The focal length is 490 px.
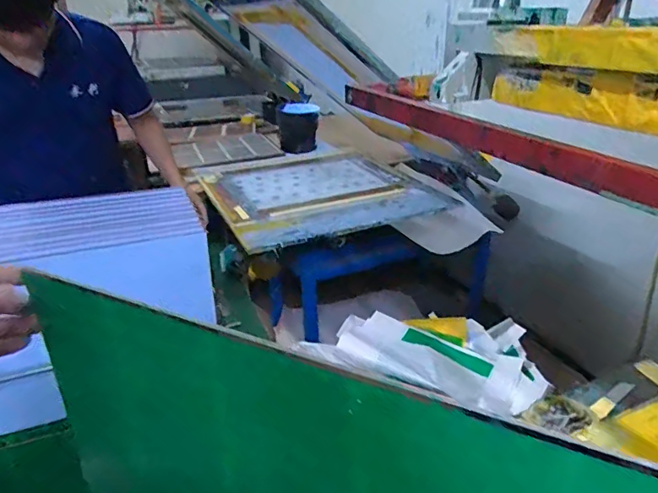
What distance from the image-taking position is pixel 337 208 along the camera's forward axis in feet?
5.079

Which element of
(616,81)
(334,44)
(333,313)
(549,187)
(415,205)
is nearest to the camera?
(616,81)

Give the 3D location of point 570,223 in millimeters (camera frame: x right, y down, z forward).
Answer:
(881, -84, 1766)

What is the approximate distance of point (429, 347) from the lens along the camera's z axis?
1.316m

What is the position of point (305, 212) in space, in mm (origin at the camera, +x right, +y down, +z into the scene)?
(-72, -105, 1533)

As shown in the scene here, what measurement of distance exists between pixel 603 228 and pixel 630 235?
88 mm

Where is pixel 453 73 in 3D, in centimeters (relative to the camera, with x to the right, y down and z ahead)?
(10.1, -14.1, 39.9)

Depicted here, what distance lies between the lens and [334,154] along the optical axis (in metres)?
2.101

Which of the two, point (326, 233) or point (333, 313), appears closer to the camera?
point (326, 233)

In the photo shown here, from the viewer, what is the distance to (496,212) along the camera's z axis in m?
1.926

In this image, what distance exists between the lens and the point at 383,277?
207.2 cm

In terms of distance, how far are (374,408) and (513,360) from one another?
16.19 inches

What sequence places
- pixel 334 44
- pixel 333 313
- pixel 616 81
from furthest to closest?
pixel 333 313 > pixel 334 44 > pixel 616 81

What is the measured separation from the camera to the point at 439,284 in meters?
2.171

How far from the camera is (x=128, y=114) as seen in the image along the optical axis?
1426 mm

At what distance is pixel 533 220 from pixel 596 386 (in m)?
1.244

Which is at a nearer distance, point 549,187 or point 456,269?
point 549,187

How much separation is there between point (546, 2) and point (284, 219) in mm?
1492

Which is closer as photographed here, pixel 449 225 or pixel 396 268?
pixel 449 225

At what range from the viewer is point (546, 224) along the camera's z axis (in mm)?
1815

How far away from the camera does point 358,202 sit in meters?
1.590

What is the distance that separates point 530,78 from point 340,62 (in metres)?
1.017

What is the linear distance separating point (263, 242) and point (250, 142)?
1.144m
